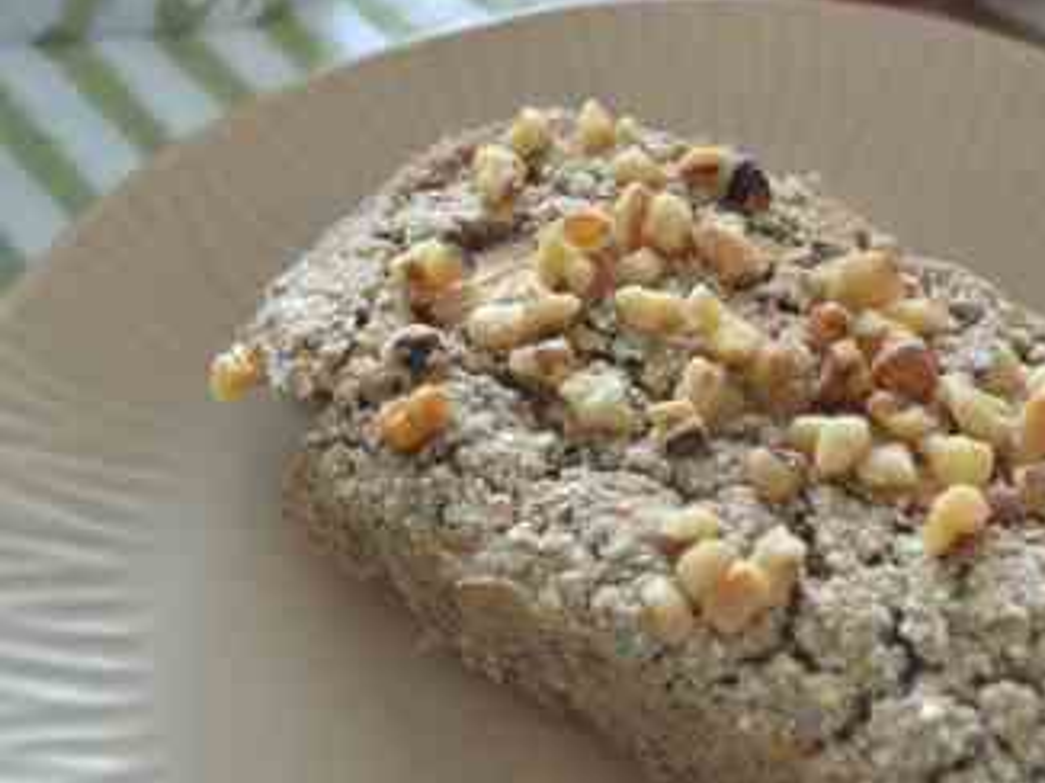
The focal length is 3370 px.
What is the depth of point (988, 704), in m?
0.385
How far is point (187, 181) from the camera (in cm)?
46.6
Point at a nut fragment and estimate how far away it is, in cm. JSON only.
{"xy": [863, 280], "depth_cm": 42.8}
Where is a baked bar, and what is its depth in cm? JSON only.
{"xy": [828, 537], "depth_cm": 40.0}
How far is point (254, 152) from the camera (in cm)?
47.1
